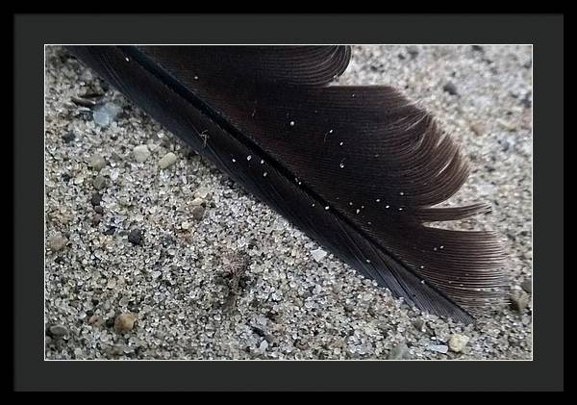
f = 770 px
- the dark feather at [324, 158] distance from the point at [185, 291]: 3.9cm
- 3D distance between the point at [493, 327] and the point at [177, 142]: 7.4cm
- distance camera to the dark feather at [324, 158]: 15.2cm
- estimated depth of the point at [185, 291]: 15.6cm
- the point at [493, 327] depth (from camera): 15.4cm
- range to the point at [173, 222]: 15.6cm
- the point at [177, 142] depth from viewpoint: 15.8cm
